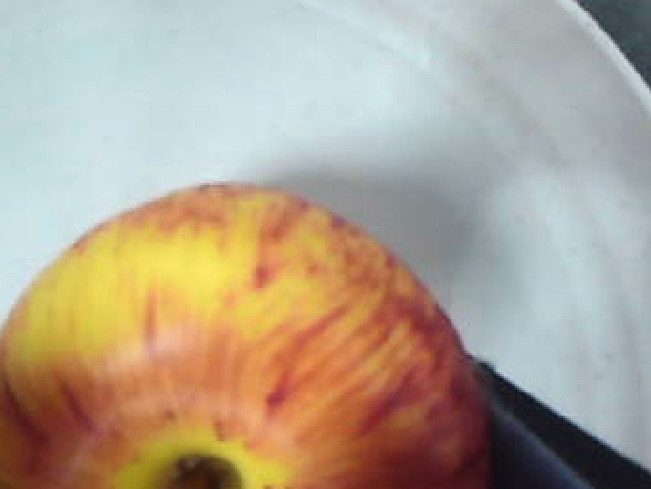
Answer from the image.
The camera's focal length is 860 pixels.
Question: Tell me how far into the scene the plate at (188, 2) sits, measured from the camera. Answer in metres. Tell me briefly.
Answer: Around 0.157 m.

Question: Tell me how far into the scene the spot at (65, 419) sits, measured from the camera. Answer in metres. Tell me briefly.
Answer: Around 0.095 m.

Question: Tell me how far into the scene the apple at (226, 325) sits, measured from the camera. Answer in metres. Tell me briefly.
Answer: Around 0.096 m.

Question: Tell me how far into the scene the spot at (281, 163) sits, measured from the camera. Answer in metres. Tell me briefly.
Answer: Around 0.162 m.

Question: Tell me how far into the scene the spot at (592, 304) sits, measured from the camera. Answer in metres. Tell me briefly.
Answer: Around 0.152 m.

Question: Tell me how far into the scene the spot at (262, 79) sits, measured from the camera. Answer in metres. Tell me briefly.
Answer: Around 0.160 m.

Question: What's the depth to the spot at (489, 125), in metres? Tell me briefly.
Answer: Roughly 0.152 m from the viewpoint.

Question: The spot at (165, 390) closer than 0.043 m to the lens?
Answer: No.

